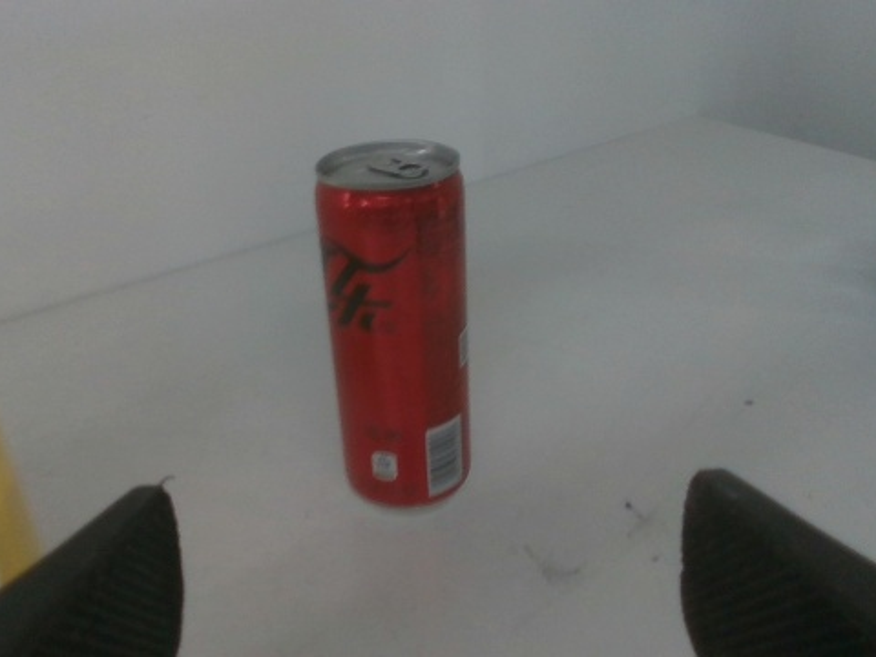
What's the approach-axis offset to the red can @ <391, 218> from the fingertips? Measure in millimeters. Tell me briefly.

About 183 mm, forward only.

pointing line of jaws within 20 mm of the red can @ <391, 218>
Return a boolean.

true

